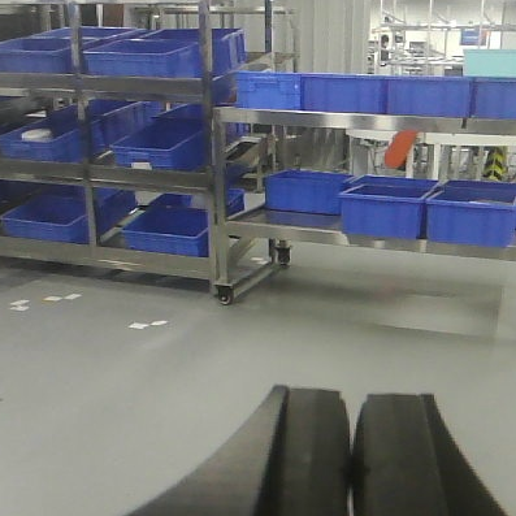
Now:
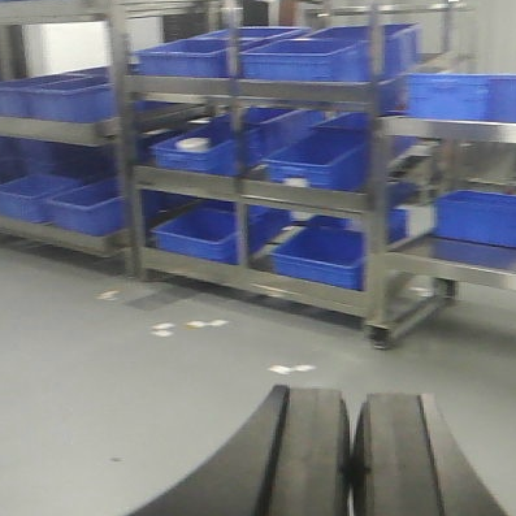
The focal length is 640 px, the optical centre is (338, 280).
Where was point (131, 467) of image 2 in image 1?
[138, 465]
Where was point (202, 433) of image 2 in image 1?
[207, 432]
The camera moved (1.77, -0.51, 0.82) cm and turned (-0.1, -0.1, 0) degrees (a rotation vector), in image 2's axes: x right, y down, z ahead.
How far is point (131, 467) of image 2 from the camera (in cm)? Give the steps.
Same point in image 1: (138, 465)
Lens distortion: small
Without the rotation = (138, 465) rotated by (0.1, 0.1, 0) degrees = (139, 464)
Disparity in x = 139 - 131 = 8 px, too small to triangulate
Depth: about 178.6 cm
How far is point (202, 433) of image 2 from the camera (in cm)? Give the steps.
Same point in image 1: (207, 432)
Lens distortion: small
Without the rotation = (207, 432) rotated by (0.1, 0.1, 0) degrees = (208, 431)
Disparity in x = 208 - 202 = 6 px, too small to triangulate
Depth: about 195.8 cm
